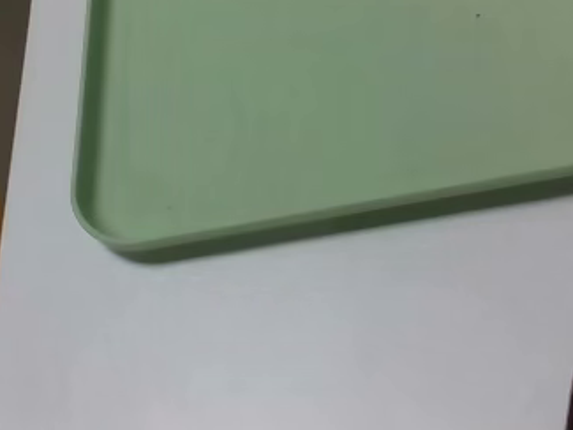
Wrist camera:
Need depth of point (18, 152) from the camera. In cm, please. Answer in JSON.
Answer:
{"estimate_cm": 48.4}
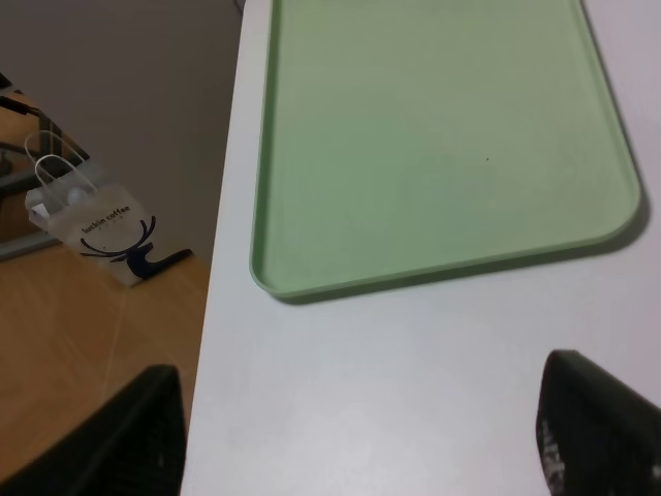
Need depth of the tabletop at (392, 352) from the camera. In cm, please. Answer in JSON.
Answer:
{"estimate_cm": 39.6}
